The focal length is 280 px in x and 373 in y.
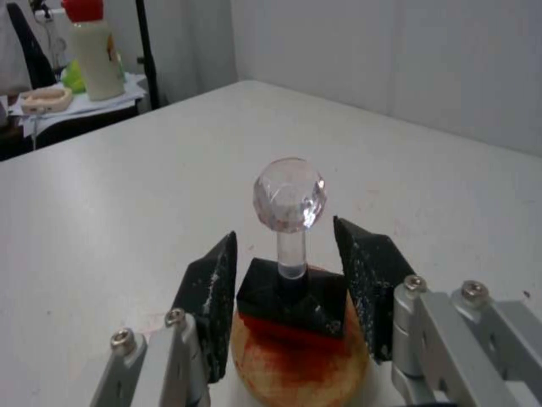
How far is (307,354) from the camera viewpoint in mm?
134

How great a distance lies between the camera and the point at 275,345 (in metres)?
0.14

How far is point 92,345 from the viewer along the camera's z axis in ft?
0.58

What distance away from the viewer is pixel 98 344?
178 mm
